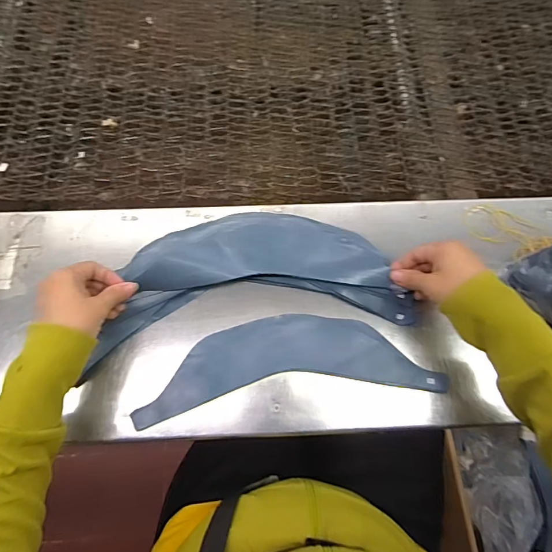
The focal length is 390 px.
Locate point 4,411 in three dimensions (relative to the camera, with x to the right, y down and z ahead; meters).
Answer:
(-0.211, 0.105, 0.303)

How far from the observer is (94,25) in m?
0.604

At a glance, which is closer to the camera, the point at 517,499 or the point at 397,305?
the point at 397,305

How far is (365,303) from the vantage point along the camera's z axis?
444 millimetres

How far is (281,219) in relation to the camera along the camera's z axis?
45.8cm

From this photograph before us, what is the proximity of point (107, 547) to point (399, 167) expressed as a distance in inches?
46.04

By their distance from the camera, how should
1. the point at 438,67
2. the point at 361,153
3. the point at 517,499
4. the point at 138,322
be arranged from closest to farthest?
the point at 138,322 < the point at 361,153 < the point at 438,67 < the point at 517,499

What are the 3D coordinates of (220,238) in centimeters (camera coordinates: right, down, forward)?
(-6.3, -4.3, 43.4)

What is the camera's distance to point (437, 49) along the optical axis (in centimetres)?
61.8

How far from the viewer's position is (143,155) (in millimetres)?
533

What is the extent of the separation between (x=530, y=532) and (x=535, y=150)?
2.564 feet

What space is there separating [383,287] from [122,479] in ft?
3.254

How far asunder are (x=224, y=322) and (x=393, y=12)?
0.588m

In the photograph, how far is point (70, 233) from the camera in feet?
1.518

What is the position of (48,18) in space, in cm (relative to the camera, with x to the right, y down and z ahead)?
(-36.9, -41.6, 60.0)

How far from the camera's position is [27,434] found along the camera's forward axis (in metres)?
0.304

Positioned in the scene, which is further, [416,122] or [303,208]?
[416,122]

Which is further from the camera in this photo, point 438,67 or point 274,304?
point 438,67

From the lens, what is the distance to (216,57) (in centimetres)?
60.0

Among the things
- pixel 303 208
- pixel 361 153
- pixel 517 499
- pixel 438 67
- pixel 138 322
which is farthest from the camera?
pixel 517 499

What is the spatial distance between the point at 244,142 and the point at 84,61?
11.38 inches

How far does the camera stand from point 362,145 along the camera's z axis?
0.555 meters

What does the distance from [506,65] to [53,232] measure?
706mm
